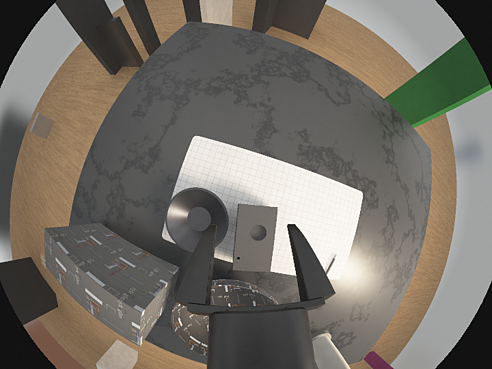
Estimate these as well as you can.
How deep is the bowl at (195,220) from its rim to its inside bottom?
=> About 32 millimetres
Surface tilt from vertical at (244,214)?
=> About 90 deg
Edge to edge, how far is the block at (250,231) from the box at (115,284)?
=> About 123 millimetres
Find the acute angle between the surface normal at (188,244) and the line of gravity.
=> About 44 deg
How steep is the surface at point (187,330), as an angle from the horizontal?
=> About 68 deg
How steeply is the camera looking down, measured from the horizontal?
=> About 82 deg
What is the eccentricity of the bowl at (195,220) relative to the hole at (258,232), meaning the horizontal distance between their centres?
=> About 119 millimetres
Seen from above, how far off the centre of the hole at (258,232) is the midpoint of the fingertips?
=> About 41 millimetres
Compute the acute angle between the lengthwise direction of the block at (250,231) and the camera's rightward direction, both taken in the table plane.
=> About 84 deg
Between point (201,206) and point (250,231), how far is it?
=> About 115 millimetres
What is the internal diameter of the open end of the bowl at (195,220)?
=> About 120 millimetres
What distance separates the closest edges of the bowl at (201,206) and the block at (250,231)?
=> About 15 millimetres
